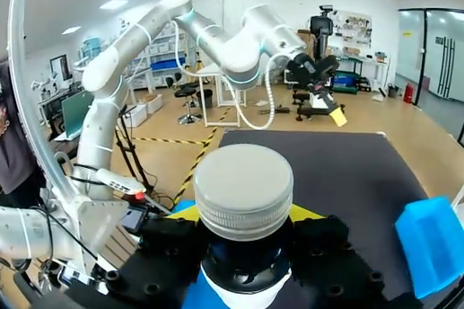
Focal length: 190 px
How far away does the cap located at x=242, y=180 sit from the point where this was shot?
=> 7.4 cm.
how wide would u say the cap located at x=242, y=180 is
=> 3.9 cm.
